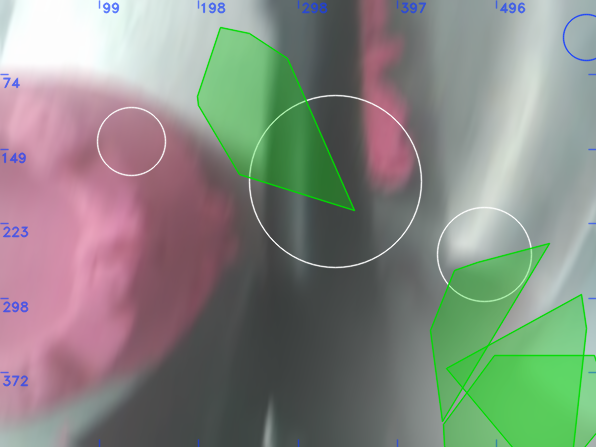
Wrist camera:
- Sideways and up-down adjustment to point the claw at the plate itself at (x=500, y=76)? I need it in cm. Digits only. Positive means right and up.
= 3.8, 4.2
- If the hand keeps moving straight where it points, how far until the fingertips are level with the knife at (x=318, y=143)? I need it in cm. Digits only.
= 0.5
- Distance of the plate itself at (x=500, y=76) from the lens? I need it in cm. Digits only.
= 13.1
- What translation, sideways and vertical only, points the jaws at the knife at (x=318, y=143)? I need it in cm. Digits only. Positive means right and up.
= 0.2, 3.5
